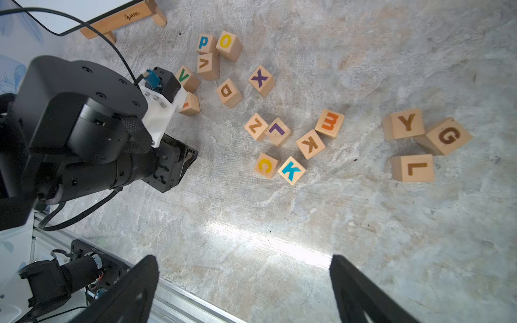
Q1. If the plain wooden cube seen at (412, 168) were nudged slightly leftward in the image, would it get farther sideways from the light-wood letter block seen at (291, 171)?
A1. No

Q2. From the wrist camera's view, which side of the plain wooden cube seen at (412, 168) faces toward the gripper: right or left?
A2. Left

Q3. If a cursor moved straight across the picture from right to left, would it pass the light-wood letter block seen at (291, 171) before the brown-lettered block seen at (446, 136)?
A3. No

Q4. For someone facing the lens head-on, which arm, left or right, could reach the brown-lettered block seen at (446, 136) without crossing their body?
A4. Left

